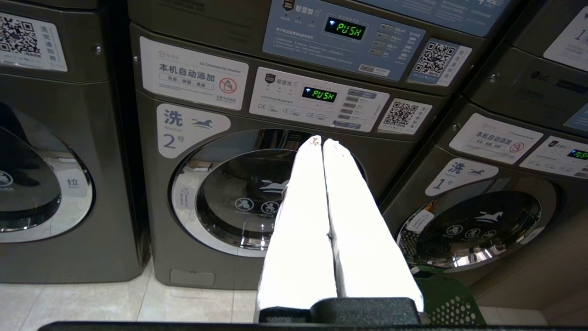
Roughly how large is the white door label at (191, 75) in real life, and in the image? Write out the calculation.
Real size ≈ 18.8 cm
Edges: (141, 63), (244, 89)
Size in the image = √((244 - 141)² + (89 - 63)²) = 106 px
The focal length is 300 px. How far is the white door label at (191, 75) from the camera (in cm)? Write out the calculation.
Distance from the camera = focal length × real size / size in the image = 300 × 18.8 / 106 = 53.2 cm
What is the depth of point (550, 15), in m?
0.54
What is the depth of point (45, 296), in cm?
102.1
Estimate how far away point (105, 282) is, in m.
1.09
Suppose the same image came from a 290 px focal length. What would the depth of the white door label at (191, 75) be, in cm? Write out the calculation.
Distance from the camera = focal length × real size / size in the image = 290 × 18.8 / 106 = 51.4 cm
